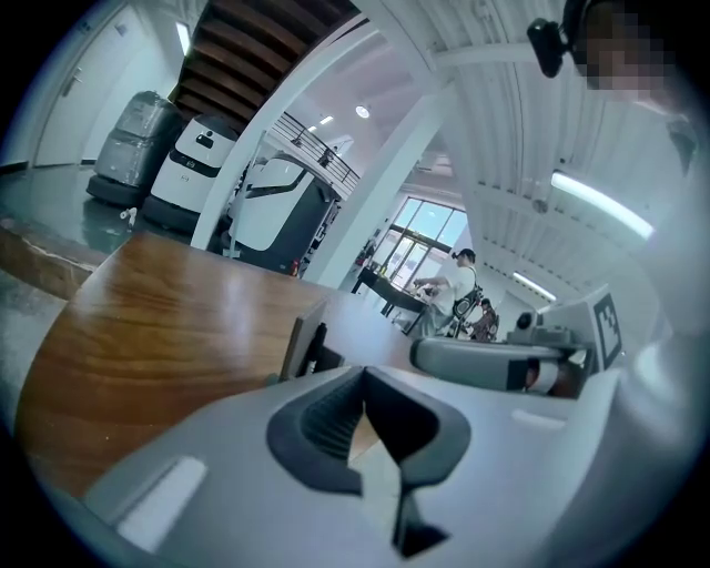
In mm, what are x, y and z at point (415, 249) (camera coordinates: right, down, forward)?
(1995, -1219, 5463)

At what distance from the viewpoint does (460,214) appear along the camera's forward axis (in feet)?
15.52

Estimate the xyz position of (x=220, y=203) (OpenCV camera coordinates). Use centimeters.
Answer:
(-78.9, -47.0, 75.2)

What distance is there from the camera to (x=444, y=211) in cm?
503.8

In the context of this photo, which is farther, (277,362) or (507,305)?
(507,305)

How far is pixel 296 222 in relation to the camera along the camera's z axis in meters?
1.25

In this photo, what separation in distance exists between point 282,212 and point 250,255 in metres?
0.41

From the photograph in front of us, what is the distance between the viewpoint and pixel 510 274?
127.89 inches

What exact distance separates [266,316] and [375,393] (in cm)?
33.2

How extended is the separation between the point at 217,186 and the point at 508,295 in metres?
5.71

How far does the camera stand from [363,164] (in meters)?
4.68

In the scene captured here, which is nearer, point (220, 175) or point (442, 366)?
point (442, 366)

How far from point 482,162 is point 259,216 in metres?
2.51

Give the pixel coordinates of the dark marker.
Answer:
(318, 344)

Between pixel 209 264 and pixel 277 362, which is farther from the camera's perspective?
pixel 209 264

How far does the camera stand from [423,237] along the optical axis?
5353 millimetres

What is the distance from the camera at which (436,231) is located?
5.14 m

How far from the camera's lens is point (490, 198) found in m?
1.77
